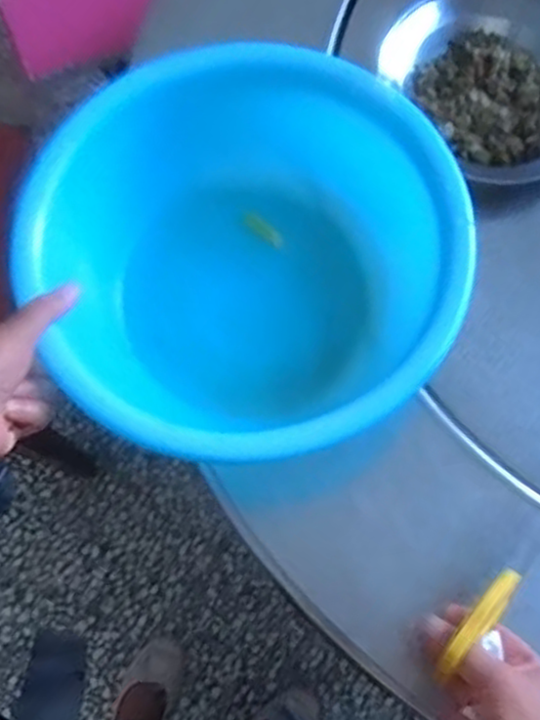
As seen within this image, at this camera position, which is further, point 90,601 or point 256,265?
point 90,601

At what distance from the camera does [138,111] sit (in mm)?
557

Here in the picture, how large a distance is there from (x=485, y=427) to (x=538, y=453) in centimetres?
4.3

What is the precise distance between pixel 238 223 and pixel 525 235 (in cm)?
23.9

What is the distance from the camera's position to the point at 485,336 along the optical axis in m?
0.592

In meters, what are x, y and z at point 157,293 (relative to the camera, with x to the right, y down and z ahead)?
(-0.086, -0.051, 0.599)

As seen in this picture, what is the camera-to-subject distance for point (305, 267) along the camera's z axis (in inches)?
24.29

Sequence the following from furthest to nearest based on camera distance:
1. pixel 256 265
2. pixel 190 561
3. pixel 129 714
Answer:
pixel 190 561, pixel 129 714, pixel 256 265

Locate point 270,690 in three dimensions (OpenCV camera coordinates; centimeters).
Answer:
(0.3, 52.2, 118.7)

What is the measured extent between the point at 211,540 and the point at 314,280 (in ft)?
2.478

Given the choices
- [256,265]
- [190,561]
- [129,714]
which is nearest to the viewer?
[256,265]

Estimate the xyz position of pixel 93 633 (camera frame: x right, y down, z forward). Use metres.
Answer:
(-0.280, 0.438, 1.226)

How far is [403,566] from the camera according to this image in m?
0.548

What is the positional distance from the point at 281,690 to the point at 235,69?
964 millimetres

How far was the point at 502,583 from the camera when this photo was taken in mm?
456

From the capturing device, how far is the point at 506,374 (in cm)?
58.0

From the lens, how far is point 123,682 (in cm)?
119.5

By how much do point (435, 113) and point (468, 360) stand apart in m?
0.220

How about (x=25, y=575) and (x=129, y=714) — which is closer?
(x=129, y=714)

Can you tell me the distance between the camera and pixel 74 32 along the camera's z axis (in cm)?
106.4

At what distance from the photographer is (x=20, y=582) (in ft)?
4.149

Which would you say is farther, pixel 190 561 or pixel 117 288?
pixel 190 561

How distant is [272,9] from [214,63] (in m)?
0.187
